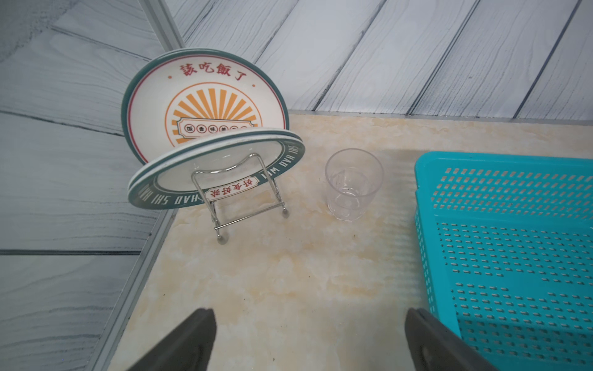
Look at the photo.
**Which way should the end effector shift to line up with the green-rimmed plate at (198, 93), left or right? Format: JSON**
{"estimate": "left"}

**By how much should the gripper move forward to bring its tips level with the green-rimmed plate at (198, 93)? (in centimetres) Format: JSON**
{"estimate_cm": 20.9}

